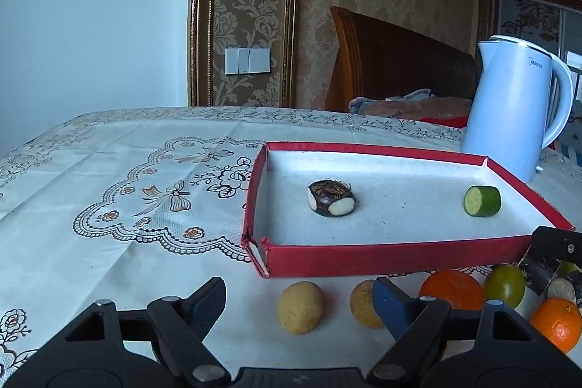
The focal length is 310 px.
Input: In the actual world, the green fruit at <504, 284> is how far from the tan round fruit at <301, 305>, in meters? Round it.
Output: About 0.14m apart.
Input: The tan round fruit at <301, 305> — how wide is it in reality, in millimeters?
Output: Maybe 26mm.
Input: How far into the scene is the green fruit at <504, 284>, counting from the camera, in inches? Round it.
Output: That's 7in.
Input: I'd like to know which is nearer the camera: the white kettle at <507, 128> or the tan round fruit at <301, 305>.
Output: the tan round fruit
